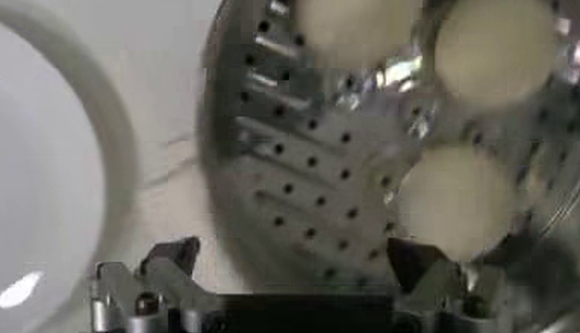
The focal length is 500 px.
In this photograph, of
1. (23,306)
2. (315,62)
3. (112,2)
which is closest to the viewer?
(315,62)

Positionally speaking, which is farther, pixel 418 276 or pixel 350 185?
pixel 350 185

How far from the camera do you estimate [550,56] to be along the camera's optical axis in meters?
0.304

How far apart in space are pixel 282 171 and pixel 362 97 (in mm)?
73

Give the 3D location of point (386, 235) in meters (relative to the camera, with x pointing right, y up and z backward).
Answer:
(0.068, -0.048, -0.357)

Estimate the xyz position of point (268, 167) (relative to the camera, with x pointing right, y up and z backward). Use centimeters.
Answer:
(-1.4, 0.0, -33.1)

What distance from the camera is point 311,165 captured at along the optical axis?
0.337 meters

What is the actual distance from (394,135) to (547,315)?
0.144 meters

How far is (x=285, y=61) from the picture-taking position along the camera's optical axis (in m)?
0.314

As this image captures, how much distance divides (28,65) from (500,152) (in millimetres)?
380

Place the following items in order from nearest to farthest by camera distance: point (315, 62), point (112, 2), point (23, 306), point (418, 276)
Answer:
point (418, 276) < point (315, 62) < point (112, 2) < point (23, 306)

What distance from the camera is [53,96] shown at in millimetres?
414

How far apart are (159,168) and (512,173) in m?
0.300

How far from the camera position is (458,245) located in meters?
0.323

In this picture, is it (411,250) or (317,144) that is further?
(317,144)

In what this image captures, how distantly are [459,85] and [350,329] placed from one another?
0.208m

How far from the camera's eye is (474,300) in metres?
0.161

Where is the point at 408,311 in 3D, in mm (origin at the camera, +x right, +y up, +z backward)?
(37, -45, -161)

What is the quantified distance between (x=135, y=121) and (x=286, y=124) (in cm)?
18.8

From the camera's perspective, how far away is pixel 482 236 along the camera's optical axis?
318mm

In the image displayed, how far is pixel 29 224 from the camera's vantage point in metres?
0.451

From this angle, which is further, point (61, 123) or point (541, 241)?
point (61, 123)

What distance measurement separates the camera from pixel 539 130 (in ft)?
1.173
